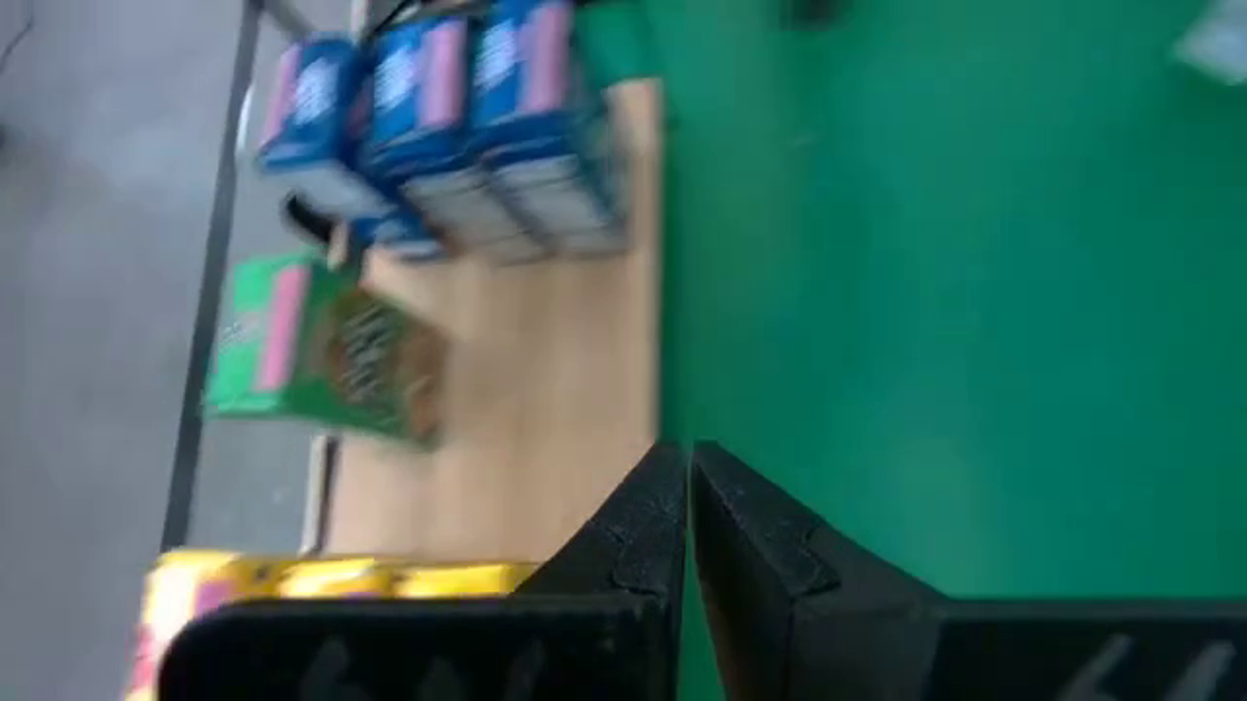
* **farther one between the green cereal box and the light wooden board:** light wooden board
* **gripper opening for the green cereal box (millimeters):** 70
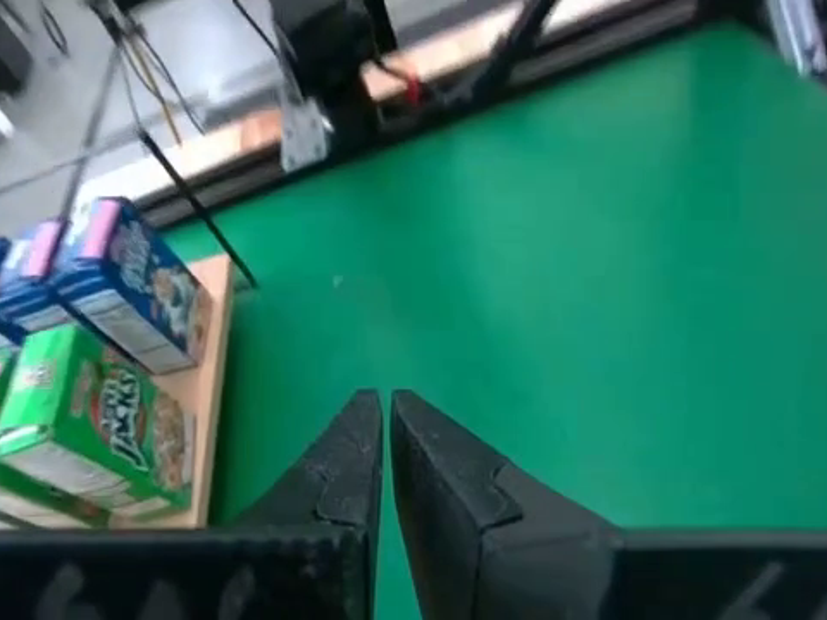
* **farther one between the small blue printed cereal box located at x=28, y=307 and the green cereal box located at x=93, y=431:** small blue printed cereal box
